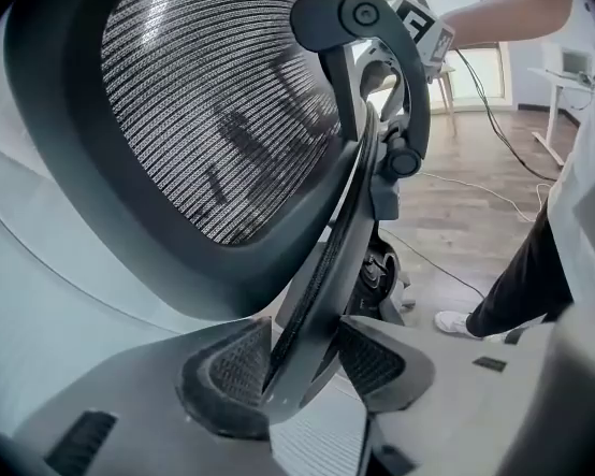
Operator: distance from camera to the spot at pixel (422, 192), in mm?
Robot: Approx. 1148 mm
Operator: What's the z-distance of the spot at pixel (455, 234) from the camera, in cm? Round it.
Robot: Approx. 83 cm
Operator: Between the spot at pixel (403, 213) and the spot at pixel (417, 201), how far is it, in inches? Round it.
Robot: Approx. 7 in
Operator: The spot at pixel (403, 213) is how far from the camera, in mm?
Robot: Approx. 1168 mm
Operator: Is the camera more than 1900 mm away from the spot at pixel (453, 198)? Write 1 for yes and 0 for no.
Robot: 0
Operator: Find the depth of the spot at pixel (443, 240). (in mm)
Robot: Approx. 870 mm
